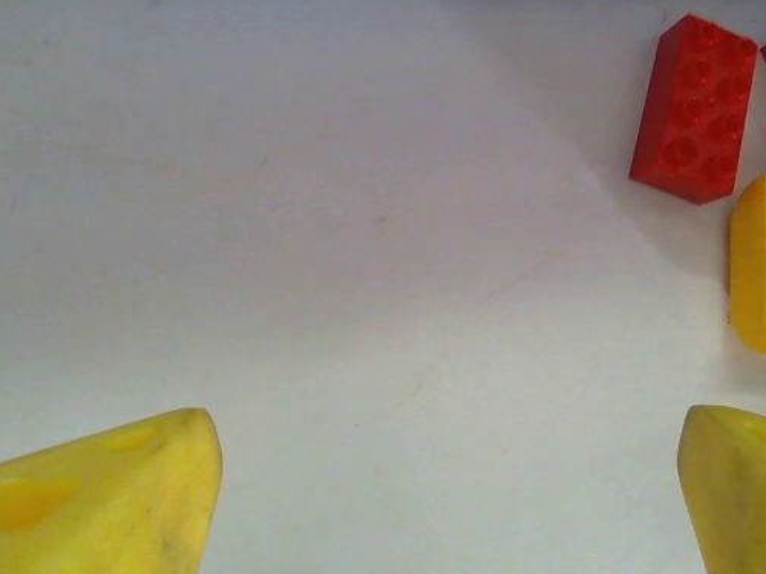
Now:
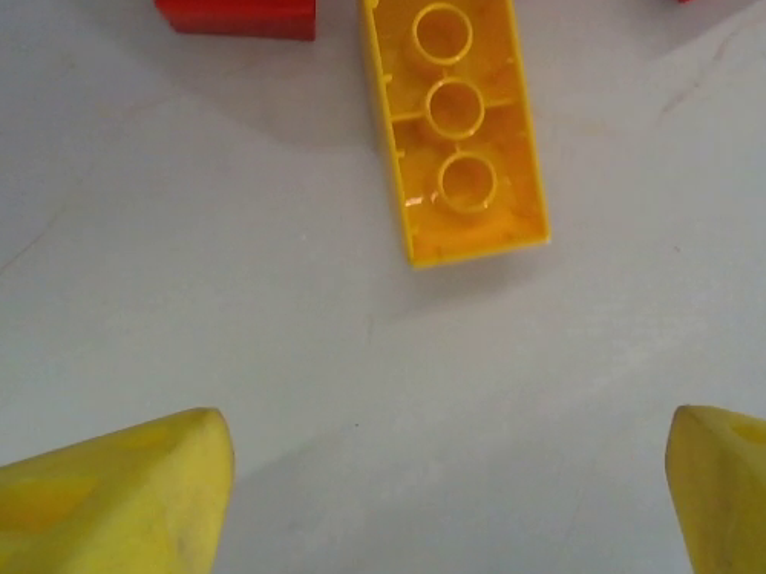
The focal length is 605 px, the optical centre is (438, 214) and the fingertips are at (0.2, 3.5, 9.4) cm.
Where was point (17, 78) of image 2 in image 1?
[538, 179]
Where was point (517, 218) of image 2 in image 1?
out of view
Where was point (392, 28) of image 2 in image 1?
out of view
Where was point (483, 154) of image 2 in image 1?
out of view
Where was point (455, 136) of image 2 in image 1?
out of view
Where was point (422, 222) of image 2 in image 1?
out of view
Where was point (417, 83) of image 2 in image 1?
out of view
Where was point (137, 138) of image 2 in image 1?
[593, 233]
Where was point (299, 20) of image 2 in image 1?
[719, 195]
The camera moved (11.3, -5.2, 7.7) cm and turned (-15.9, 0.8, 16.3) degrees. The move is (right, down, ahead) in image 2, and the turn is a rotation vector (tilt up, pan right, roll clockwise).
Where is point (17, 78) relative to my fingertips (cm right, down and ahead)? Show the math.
Same point in image 1: (538, 179)
Lens distortion: small
Corrected for the turn = (538, 179) rotated by (15.9, -0.8, -16.3) degrees = (496, -22)
Shift in x = 496 − 17 = 479 px
Pixels from centre = 496 − 438 = 58 px
Depth = (focal length × move right − pixels from centre × move ahead) ÷ shift = (605 × 11.3 − 58 × 7.7) ÷ 479 = (6836.5 − 446.6) ÷ 479 = 6389.9 ÷ 479 = 13.3 cm
Right of the camera = (x − centre x) × depth ÷ focal length = (17 − 438) × 13.3 ÷ 605 = -9.3 cm
Down from the camera = (y − centre y) × depth ÷ focal length = (78 − 214) × 13.3 ÷ 605 = -3.0 cm
Offset = (right, down, depth) − fingertips = (-9.3, -3.0, 13.3) − (0.2, 3.5, 9.4) = (-9.5, -6.5, 3.9) cm
Would the fingertips close on that exact spot? no
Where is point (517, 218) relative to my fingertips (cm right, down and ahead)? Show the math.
Same point in image 1: out of view, so can't triangulate
Depth ≈ 13.1 cm
Right of the camera = (x − centre x) × depth ÷ focal length = (517 − 438) × 13.1 ÷ 605 = 1.7 cm
Down from the camera = (y − centre y) × depth ÷ focal length = (218 − 214) × 13.1 ÷ 605 = 0.1 cm
Offset = (right, down, depth) − fingertips = (1.7, 0.1, 13.1) − (0.2, 3.5, 9.4) = (1.5, -3.4, 3.7) cm
Would the fingertips close on that exact spot? no
